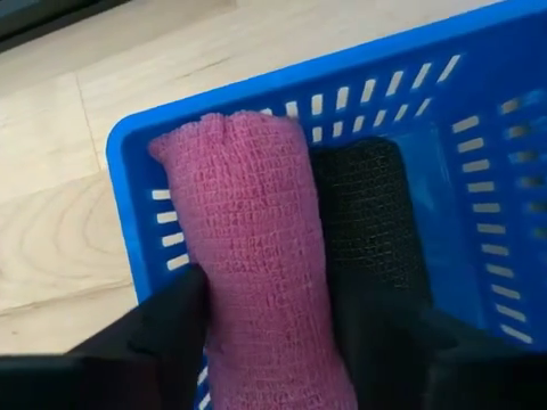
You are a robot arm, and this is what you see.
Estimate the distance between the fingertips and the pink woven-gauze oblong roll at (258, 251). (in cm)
approximately 2.3cm

